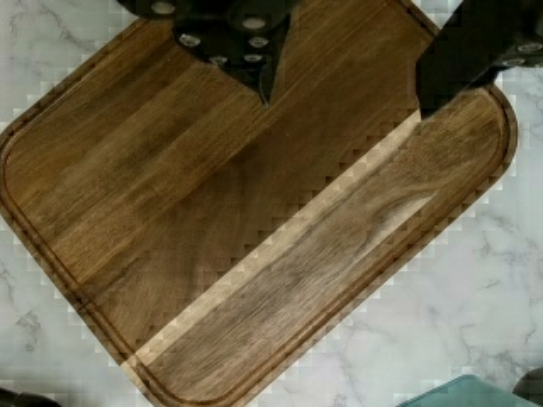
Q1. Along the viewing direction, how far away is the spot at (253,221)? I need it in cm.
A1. 44.0 cm

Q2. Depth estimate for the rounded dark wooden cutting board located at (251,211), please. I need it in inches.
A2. 17.4 in

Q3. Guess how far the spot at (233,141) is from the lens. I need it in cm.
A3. 45.0 cm

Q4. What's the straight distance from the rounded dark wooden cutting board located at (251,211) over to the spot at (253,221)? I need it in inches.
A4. 0.3 in

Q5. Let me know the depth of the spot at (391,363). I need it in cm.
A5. 43.9 cm

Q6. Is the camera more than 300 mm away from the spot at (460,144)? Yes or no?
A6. yes

